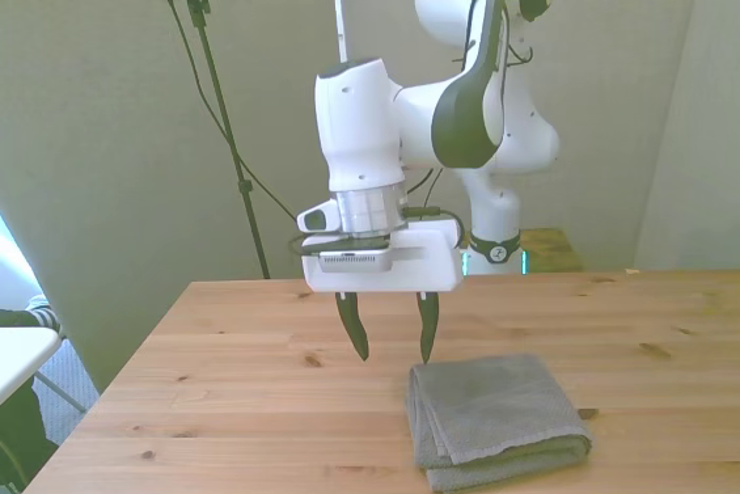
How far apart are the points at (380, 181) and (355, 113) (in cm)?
7.2
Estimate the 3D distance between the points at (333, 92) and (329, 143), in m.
0.05
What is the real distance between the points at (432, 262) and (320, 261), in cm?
14.7
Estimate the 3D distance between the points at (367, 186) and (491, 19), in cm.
26.0
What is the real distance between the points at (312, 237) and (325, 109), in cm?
14.9
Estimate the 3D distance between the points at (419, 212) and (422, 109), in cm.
11.3
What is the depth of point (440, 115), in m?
0.56
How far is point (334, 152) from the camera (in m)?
0.55
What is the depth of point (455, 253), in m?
0.59
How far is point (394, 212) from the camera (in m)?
0.58
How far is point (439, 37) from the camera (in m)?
0.71
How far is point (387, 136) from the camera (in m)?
0.55
